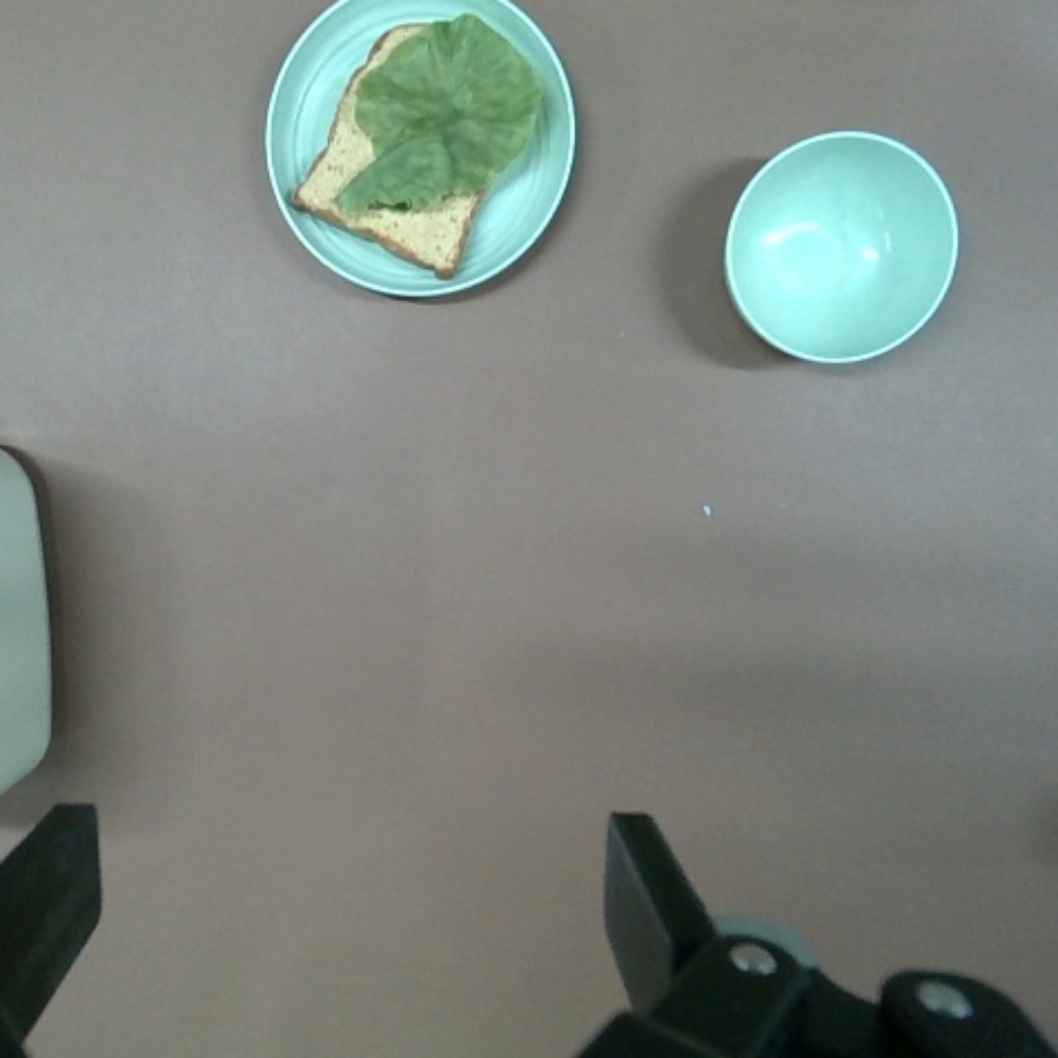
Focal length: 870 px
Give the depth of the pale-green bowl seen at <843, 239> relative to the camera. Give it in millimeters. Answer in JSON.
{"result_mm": 548}
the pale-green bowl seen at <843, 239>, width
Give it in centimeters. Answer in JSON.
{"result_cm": 13.3}
